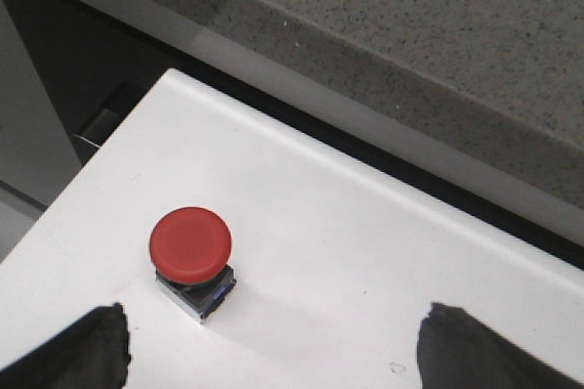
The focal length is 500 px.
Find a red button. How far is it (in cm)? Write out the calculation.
Location: (190, 240)
Edge pixels: (150, 245), (231, 245)
Size in pixels = 231 - 150 = 81 px
Physical size ~ 3.7 cm
Distance = focal length * physical size / size in pixels = 500 * 3.7 / 81 = 22.8 cm
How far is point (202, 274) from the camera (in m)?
0.23
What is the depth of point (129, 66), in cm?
41.0
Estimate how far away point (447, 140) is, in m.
0.29
